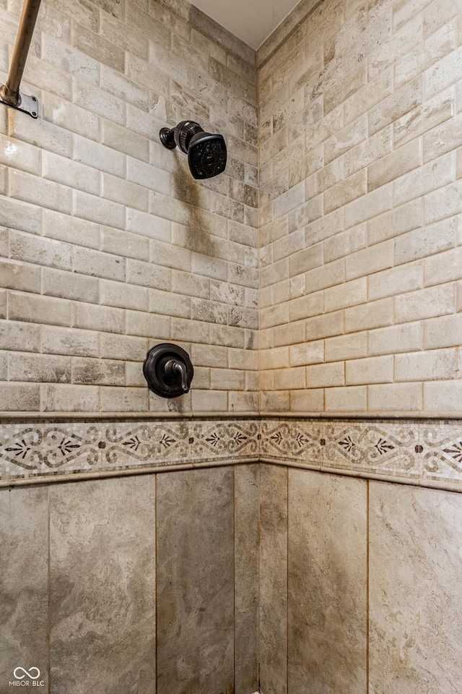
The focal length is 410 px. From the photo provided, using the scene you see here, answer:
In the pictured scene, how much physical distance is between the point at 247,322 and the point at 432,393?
77 centimetres

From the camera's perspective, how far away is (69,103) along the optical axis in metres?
1.25

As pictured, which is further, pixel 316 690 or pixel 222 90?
pixel 222 90

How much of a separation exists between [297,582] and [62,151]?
1.62 metres

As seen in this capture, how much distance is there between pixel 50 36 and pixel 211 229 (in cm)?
75

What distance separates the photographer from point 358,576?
4.08 feet

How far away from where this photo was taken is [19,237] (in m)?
1.13

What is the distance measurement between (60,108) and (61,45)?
199mm

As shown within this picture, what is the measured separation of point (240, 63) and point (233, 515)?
6.02 feet

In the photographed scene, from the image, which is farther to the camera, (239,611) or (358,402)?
(239,611)

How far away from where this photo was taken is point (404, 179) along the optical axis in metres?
1.19

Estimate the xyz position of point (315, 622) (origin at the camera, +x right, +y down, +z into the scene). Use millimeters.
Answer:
(283, 924, 1363)

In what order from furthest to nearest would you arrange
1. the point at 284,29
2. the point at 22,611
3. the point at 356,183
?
the point at 284,29, the point at 356,183, the point at 22,611

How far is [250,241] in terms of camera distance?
66.5 inches

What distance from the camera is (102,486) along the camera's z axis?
1241mm

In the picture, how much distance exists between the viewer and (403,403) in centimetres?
115

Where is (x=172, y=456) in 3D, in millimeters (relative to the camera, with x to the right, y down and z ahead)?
(-199, 375, 1389)

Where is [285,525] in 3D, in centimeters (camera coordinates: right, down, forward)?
(20, 66, 150)

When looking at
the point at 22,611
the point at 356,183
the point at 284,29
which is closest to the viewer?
the point at 22,611

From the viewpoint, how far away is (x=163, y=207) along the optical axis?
56.6 inches

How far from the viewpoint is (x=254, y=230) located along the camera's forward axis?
1.71m

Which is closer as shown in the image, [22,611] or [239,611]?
[22,611]

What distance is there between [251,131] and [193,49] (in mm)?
366
